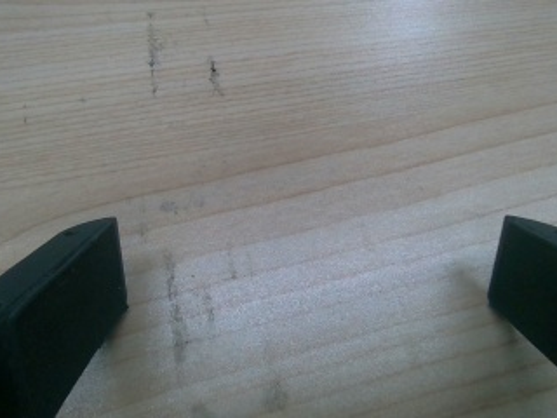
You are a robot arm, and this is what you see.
Relative to the camera, is the spot at (x=505, y=375) nearer than the spot at (x=47, y=112)?
Yep
What's the range from the camera to the spot at (x=84, y=84)?
0.130 meters
From where this photo was taken, how far away is the spot at (x=460, y=363)?
0.095 meters
Depth of the spot at (x=333, y=67) from the viewer?
0.135 meters
